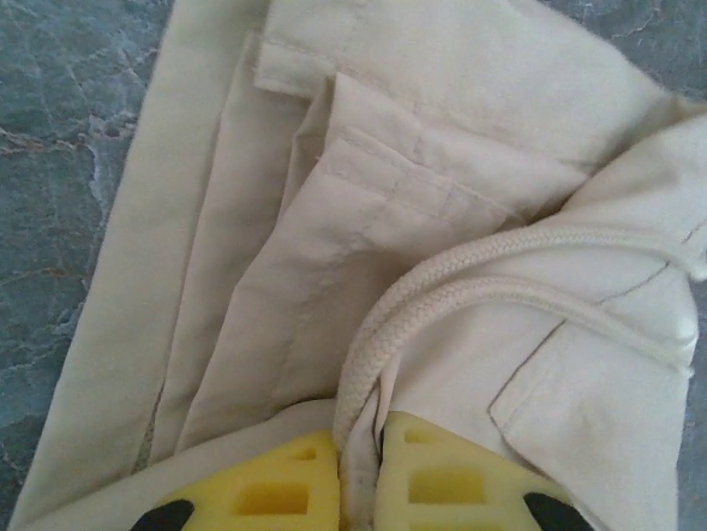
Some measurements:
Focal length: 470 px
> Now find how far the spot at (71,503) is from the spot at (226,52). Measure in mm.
101 millimeters
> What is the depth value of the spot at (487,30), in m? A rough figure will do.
0.13 meters
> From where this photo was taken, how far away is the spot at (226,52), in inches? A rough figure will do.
4 inches
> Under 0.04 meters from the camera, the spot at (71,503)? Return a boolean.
False
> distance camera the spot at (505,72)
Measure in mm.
131 millimeters
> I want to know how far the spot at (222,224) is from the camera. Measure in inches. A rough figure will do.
4 inches
